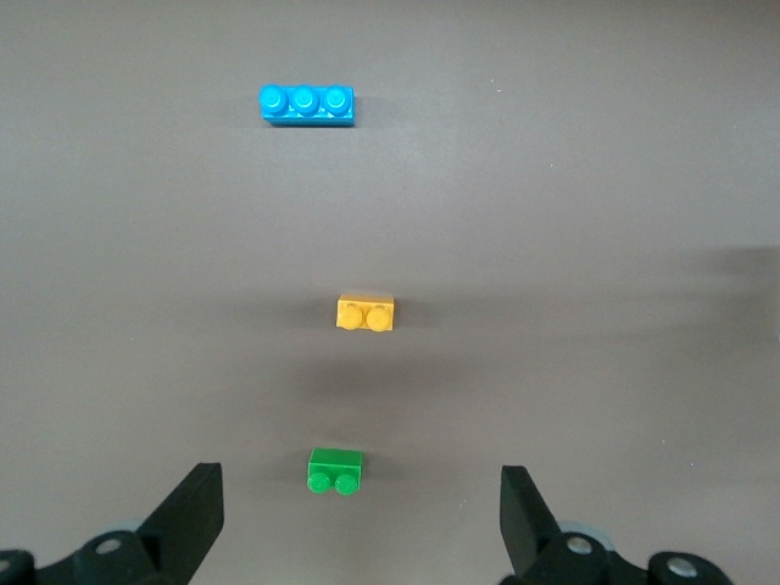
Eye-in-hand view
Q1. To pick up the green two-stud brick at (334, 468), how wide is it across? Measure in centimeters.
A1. 4.3 centimeters

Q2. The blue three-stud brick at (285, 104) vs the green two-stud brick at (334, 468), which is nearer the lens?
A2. the blue three-stud brick

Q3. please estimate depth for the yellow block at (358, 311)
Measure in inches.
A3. 20.5 inches

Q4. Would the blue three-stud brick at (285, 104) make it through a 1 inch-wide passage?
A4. no

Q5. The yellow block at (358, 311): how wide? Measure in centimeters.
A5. 3.6 centimeters

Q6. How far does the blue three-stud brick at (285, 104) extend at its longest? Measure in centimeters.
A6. 9.3 centimeters

